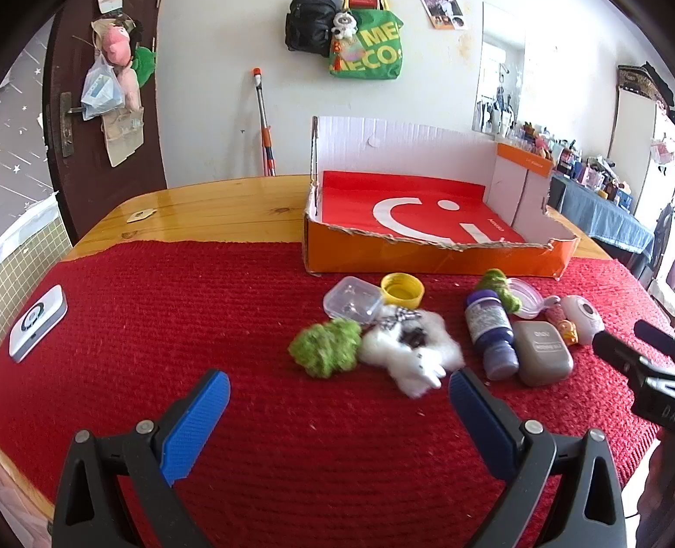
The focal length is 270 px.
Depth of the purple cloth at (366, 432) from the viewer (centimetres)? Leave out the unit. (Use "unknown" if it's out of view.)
unknown

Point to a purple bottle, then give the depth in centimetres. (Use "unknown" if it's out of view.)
(490, 336), 15.7 cm

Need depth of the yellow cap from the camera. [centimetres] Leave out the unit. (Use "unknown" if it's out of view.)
20.9

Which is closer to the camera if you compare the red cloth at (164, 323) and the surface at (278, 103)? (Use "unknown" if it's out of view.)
red cloth at (164, 323)

